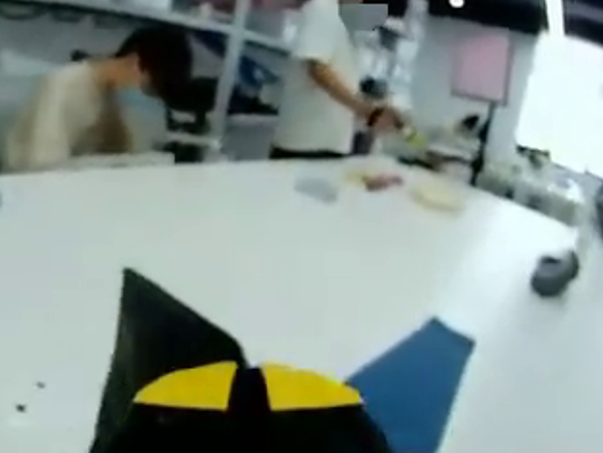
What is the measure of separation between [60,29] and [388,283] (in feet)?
7.622

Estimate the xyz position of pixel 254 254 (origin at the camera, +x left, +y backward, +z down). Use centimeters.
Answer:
(8.6, -74.9, 5.2)

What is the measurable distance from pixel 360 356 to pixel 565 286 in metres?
0.755

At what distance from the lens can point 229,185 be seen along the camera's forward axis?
113.7cm

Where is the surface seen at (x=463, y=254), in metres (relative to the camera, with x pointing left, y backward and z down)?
(-0.427, -1.015, 0.079)

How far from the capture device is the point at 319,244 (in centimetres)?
86.7

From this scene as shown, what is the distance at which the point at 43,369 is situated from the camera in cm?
34.1

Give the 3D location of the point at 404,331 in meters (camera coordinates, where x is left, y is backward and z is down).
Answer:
(-0.161, -0.607, 0.162)

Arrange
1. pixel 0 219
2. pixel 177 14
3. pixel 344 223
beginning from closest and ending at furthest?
pixel 0 219
pixel 344 223
pixel 177 14

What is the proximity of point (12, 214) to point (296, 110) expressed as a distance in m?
1.616

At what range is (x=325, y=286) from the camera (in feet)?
2.264

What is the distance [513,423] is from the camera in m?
0.428

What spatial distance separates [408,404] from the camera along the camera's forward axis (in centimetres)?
44.0

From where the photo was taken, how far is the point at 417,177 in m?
2.004

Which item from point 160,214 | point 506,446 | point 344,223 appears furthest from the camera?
point 344,223

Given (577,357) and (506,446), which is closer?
(506,446)

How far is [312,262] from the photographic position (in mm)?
777

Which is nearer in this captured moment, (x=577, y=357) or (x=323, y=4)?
(x=577, y=357)

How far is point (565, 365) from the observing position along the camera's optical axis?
57.3cm

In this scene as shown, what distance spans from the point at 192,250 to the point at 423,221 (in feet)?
2.536

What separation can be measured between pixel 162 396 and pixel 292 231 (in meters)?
0.816

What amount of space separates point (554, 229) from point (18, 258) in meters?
1.952

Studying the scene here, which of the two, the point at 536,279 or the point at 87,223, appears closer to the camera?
the point at 87,223
